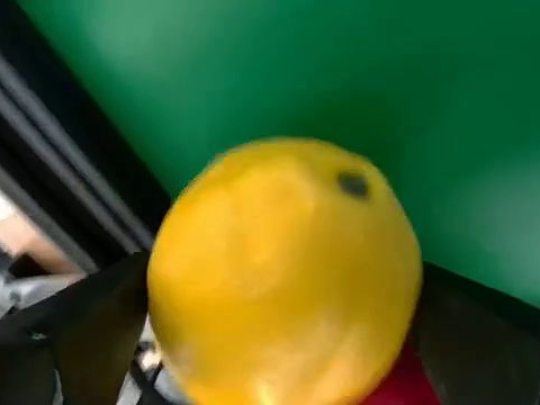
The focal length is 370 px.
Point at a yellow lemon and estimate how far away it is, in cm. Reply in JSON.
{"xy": [286, 264], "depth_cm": 7.1}
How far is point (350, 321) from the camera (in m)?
0.071
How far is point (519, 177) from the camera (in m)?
0.092
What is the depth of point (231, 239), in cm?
7.5
